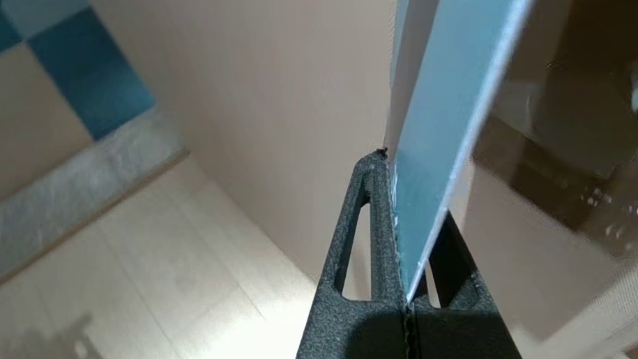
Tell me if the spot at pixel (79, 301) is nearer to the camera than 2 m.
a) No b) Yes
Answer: b)
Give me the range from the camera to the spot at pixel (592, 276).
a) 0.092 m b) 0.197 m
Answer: b)
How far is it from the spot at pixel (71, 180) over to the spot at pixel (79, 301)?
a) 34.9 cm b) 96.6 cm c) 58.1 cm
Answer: a)
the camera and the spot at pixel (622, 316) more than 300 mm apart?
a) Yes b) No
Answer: b)
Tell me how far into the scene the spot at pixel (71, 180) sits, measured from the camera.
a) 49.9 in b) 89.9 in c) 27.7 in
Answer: a)
